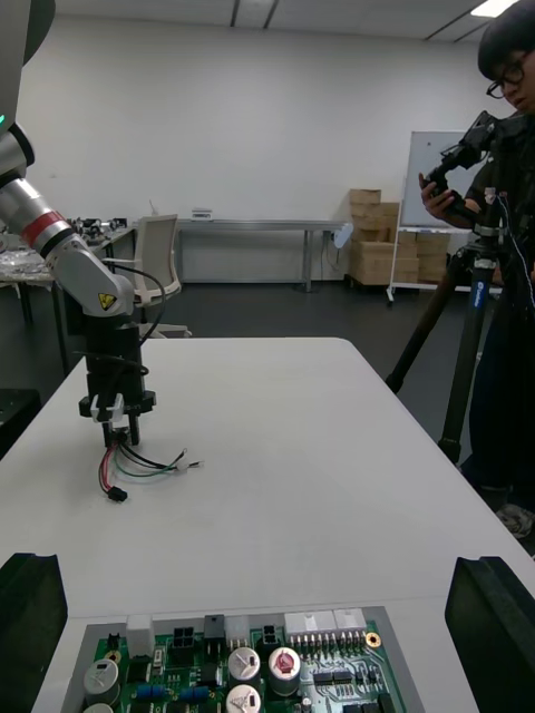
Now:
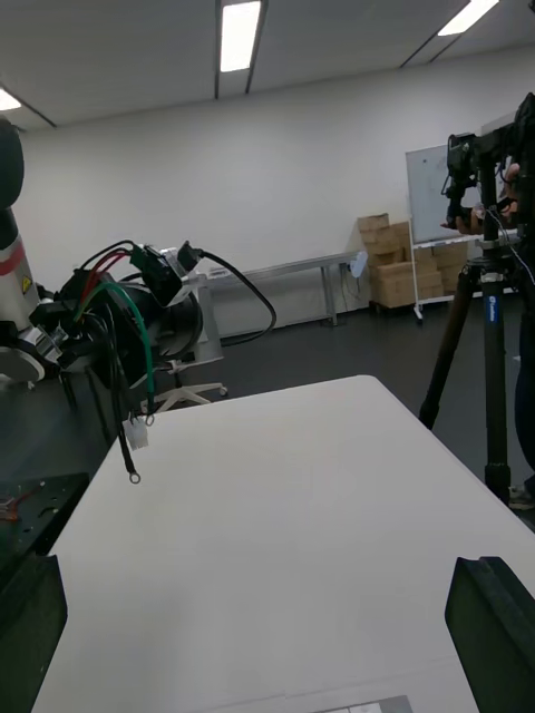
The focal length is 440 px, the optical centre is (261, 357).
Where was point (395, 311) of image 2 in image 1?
[368, 289]
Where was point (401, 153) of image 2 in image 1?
[407, 131]
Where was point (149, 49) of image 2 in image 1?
out of view
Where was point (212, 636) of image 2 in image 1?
[175, 549]
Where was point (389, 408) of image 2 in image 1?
[362, 372]
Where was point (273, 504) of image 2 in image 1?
[242, 440]
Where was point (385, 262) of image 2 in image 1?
[368, 238]
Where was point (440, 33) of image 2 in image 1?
[473, 13]
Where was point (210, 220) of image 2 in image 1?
[202, 157]
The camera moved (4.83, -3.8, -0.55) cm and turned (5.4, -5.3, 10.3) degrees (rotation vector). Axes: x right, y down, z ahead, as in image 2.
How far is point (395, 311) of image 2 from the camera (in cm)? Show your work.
Match in image 1: (368, 289)
Lens distortion: small
Corrected for the turn = (368, 289) rotated by (-5.4, 5.3, -10.3) degrees = (400, 308)
Disparity in x = 400 − 395 = 5 px, too small to triangulate
Estimated depth ≈ 511.7 cm
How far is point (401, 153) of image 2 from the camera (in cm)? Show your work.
Match in image 1: (407, 131)
Lens distortion: small
Corrected for the turn = (407, 131) rotated by (-5.4, 5.3, -10.3) degrees = (406, 150)
Disparity in x = 406 − 401 = 5 px, too small to triangulate
Estimated depth ≈ 488.9 cm
